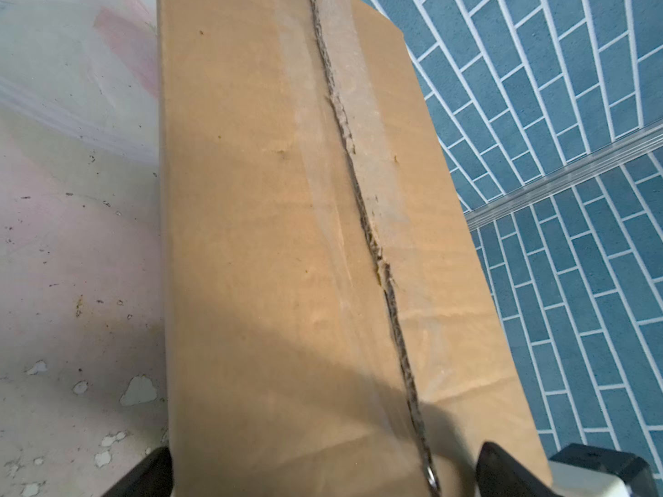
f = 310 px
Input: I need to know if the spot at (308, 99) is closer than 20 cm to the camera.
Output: Yes.
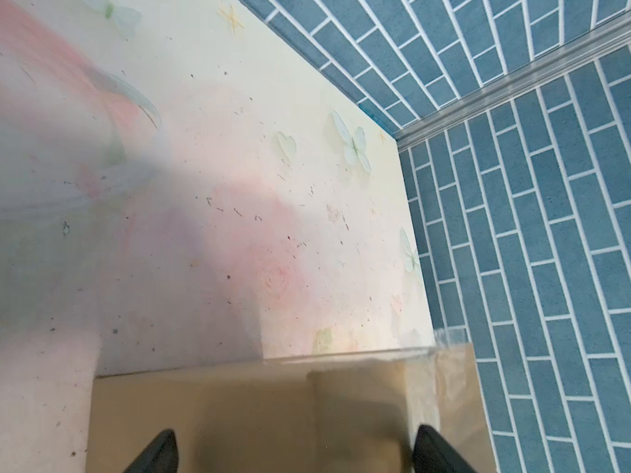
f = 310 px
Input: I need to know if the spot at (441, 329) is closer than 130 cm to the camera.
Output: Yes.
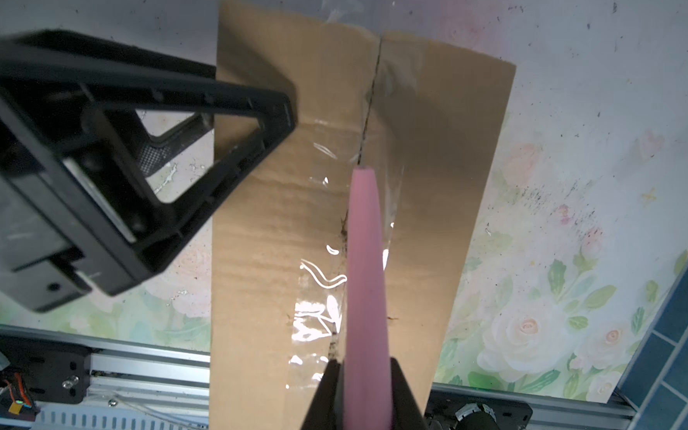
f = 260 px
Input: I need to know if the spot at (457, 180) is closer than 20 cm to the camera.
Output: Yes.
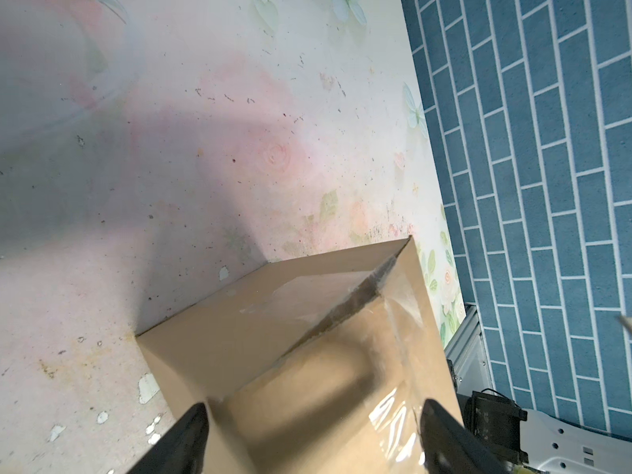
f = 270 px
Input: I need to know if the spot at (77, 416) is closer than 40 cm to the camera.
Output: Yes.
